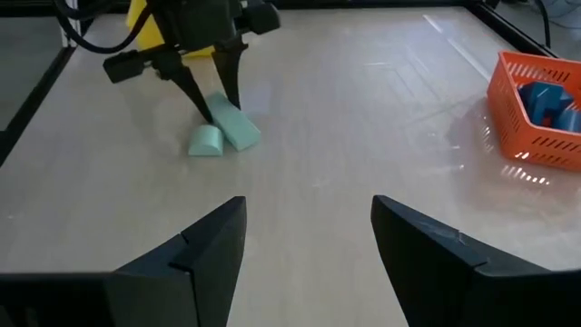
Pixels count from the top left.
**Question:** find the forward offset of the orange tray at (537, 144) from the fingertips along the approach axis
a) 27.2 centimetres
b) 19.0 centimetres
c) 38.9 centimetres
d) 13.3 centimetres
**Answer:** b) 19.0 centimetres

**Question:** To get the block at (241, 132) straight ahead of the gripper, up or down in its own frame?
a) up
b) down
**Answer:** b) down

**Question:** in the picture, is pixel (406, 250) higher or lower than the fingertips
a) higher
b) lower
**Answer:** b) lower

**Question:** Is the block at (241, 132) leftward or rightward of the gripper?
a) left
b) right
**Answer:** a) left

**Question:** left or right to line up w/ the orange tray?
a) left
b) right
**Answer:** b) right

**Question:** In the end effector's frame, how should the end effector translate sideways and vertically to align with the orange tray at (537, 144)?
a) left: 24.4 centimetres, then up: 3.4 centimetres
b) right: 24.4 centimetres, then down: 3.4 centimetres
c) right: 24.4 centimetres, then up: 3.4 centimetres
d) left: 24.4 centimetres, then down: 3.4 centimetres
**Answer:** b) right: 24.4 centimetres, then down: 3.4 centimetres

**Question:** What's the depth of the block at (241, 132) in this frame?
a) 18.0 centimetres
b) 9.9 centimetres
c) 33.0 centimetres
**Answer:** c) 33.0 centimetres

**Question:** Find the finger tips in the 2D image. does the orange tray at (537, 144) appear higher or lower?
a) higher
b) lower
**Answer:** a) higher

